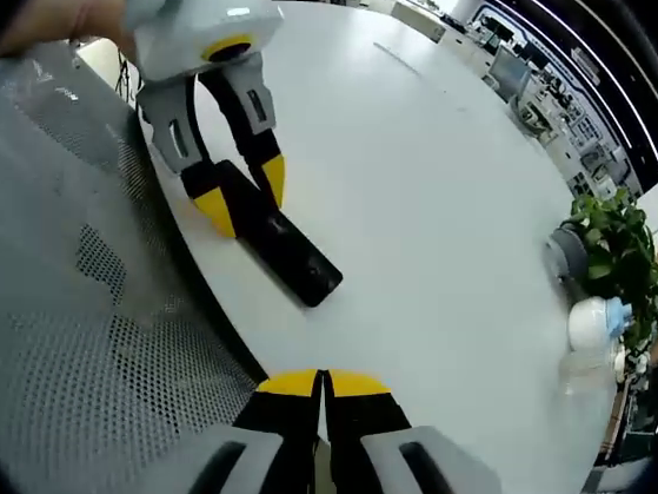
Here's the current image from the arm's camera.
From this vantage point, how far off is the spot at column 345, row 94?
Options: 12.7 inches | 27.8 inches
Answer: 12.7 inches
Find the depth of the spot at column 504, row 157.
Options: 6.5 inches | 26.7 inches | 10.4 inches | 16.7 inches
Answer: 16.7 inches
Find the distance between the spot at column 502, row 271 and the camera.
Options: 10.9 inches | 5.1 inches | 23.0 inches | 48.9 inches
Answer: 10.9 inches
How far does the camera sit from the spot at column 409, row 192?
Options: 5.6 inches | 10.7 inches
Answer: 10.7 inches
